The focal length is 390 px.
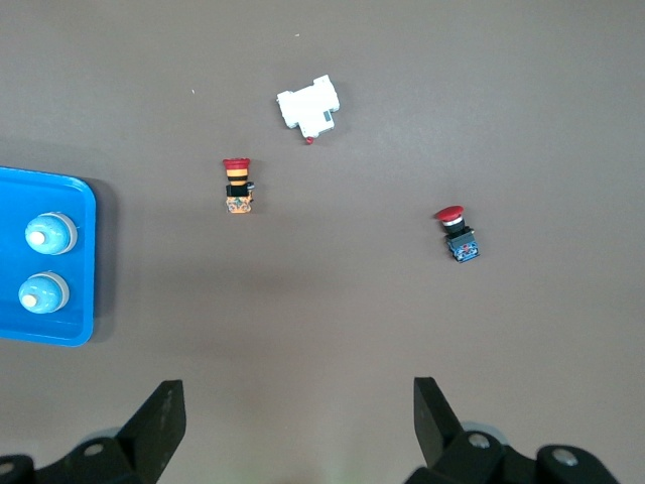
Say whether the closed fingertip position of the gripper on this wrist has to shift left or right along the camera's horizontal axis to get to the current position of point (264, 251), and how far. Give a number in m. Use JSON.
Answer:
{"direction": "left", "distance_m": 0.081}

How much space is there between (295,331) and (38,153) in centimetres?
47.0

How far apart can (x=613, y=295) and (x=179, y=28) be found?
754 millimetres

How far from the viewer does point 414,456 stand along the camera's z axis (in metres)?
0.66

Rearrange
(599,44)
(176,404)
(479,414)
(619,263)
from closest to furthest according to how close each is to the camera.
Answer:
(176,404) → (599,44) → (619,263) → (479,414)

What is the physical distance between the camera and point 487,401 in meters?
0.64

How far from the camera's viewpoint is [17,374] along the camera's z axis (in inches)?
25.41

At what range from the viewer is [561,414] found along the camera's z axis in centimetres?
63.7

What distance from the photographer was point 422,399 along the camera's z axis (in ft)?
0.44

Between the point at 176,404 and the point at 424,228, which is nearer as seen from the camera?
the point at 176,404

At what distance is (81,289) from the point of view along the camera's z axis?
2.008 feet

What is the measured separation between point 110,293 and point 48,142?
0.24 meters

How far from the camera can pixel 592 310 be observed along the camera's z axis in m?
0.60

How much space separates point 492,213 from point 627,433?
1.450ft

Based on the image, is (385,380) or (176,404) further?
(385,380)

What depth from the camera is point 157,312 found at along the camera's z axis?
0.62 m

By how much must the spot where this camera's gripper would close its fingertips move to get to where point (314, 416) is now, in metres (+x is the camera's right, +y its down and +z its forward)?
(-0.006, 0.230, 0.485)

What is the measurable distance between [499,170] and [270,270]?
371mm

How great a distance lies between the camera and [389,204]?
22.80 inches

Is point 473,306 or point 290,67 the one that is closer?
point 290,67

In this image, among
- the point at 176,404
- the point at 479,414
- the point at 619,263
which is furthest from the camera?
the point at 479,414

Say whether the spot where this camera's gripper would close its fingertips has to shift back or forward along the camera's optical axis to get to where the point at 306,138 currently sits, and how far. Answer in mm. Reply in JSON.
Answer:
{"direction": "forward", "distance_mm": 373}

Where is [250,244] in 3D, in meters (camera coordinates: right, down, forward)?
(-0.113, 0.001, 0.595)

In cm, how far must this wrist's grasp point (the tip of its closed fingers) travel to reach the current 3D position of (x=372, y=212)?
43.9

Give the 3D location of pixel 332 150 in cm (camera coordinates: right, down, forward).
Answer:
(1.0, -13.5, 56.6)

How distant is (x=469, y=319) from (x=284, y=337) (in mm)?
292

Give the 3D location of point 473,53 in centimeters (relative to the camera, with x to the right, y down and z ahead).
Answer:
(20.6, -26.3, 53.7)
